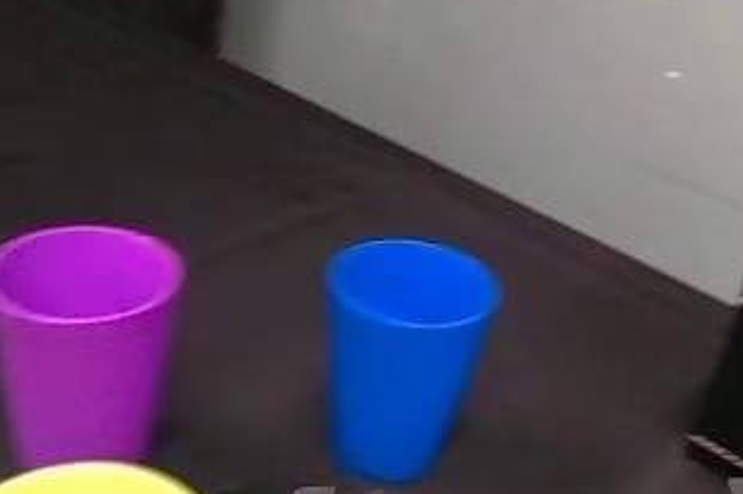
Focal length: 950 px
Prompt: Would a ruler show the blue cup located at <420, 295> as wider than 0.1m? Return a boolean.
Response: false

Prompt: What's the physical length of the blue cup located at <420, 295>? Round it. Reply in plain English.
Response: Best guess, 0.09m.

Prompt: How far does the camera sit from the blue cup located at <420, 295>? Round it. Reply in plain English.
Response: I'd say 0.40m.

Prompt: From this vantage point, how far off is the purple cup located at <78, 295>? Round it. Reply in plain English.
Response: I'd estimate 0.36m.

